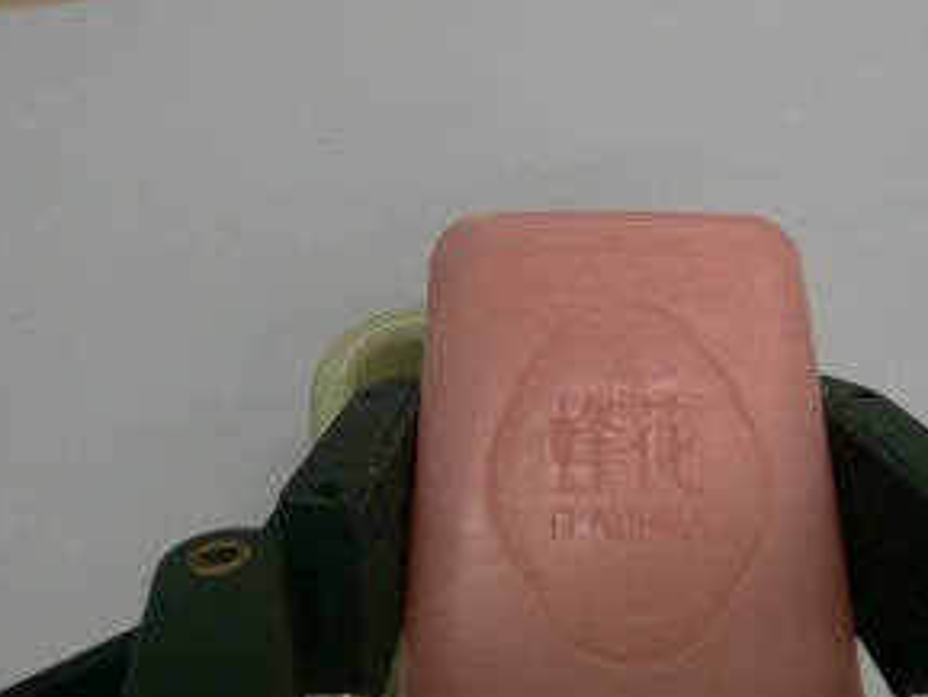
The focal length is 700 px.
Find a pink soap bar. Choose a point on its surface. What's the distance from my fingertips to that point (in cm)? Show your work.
Where the fingertips would meet: pixel (596, 432), depth ≈ 11.4 cm
Pink soap bar: pixel (627, 621), depth ≈ 7.4 cm
Forward = object depth − fingertip depth = 7.4 − 11.4 = -4.0 cm
Right of the fingertips ≈ 0.0 cm
Down from the fingertips ≈ 1.8 cm
Total distance = √(forward² + right² + down²) = √((-4.0)² + 0.0² + 1.8²) = 4.4 cm
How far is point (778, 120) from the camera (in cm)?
23.2
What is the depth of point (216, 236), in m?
0.20
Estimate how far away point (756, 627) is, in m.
0.07
